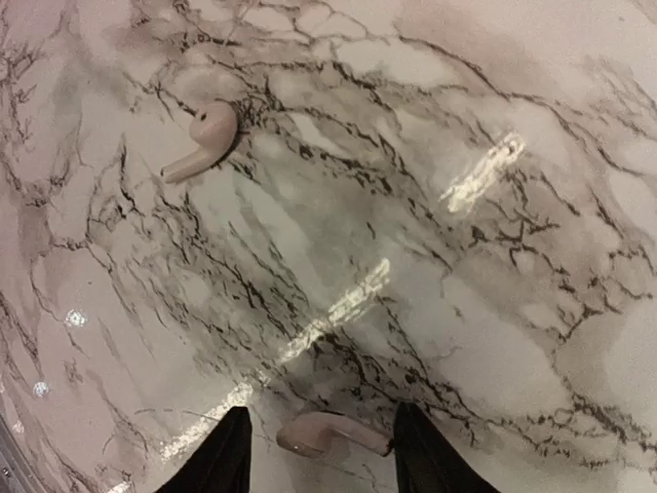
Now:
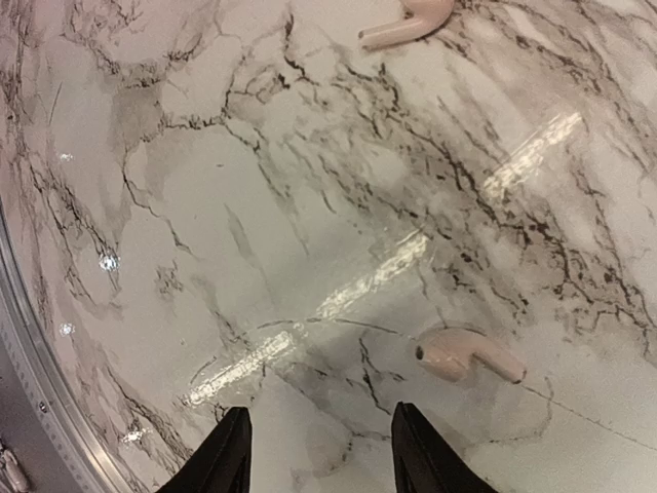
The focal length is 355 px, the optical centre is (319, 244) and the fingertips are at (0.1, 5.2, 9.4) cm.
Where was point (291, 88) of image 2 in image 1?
[126, 218]
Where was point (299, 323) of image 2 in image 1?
[159, 411]
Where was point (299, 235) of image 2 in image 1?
[145, 343]
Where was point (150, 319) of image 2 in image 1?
[66, 402]
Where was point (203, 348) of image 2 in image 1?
[104, 427]
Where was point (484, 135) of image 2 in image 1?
[268, 256]
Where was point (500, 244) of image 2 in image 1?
[293, 354]
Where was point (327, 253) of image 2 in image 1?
[166, 358]
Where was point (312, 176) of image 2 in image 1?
[147, 296]
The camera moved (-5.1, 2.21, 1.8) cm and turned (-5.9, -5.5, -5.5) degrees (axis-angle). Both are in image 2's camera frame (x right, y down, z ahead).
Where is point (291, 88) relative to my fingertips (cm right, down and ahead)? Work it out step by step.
Match in image 1: (126, 218)
Lens distortion: too large to triangulate
Estimated depth ≈ 10.9 cm
Right of the camera ≈ -1.0 cm
Down from the camera ≈ -5.1 cm
From the fingertips = (right, down, depth) - fingertips = (-1.0, -5.1, 10.9) - (0.1, 5.2, 9.4) = (-1.1, -10.3, 1.5) cm
Between the fingers? no
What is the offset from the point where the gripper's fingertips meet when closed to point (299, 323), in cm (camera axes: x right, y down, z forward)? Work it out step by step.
Match in image 1: (159, 411)
Lens distortion: too large to triangulate
Estimated depth ≈ 11.5 cm
Right of the camera = (x - centre x) * depth / focal length = (299 - 319) * 11.5 / 355 = -0.6 cm
Down from the camera = (y - centre y) * depth / focal length = (323 - 244) * 11.5 / 355 = 2.6 cm
From the fingertips = (right, down, depth) - fingertips = (-0.6, 2.6, 11.5) - (0.1, 5.2, 9.4) = (-0.7, -2.6, 2.1) cm
Between the fingers? no
